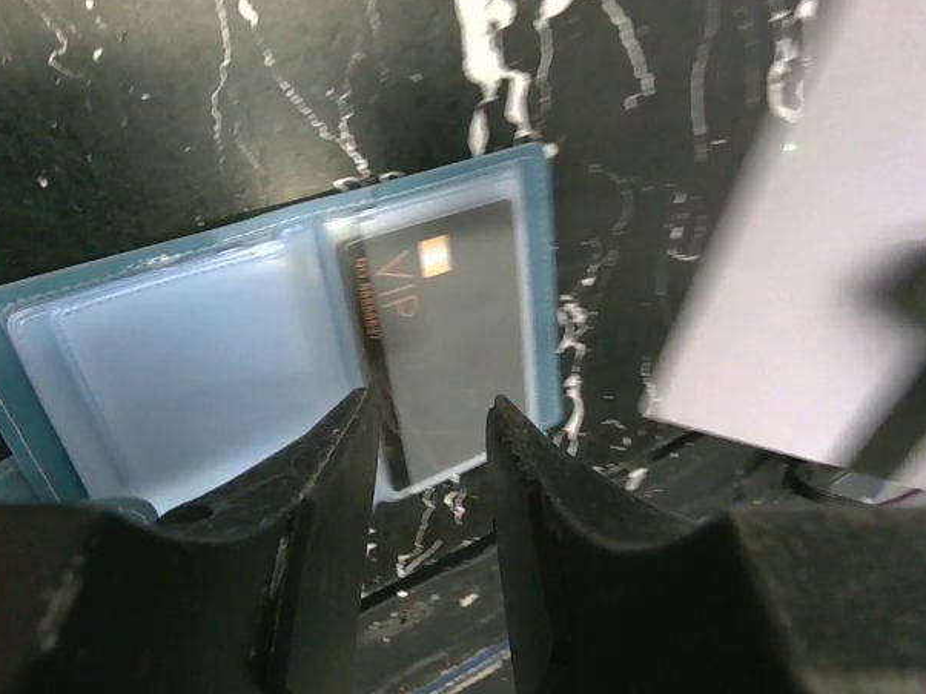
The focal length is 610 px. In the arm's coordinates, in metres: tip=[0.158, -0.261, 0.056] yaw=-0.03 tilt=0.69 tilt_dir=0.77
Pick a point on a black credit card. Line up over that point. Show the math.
Black credit card: at (433, 286)
Where the gripper would land: (381, 362)
Offset right in the picture ≈ 0.017 m
Offset up in the picture ≈ 0.020 m
Picture right, in the arm's axes = (cos(yaw), sin(yaw)) = (cos(-0.03), sin(-0.03)) = (1.000, -0.030)
Picture up, in the arm's axes = (-sin(yaw), cos(yaw)) = (0.030, 1.000)
Move = offset right * picture right + offset up * picture up = 0.017 * (1.000, -0.030) + 0.020 * (0.030, 1.000) = (0.018, 0.019) m
Goal = tip + move = (0.158, -0.261) + (0.018, 0.019) = (0.176, -0.242) m
Length of the move = sqrt(0.018^2 + 0.019^2) = 0.026 m
Already lined up (within 0.02 m)? 0.026 >= 0.02, so no
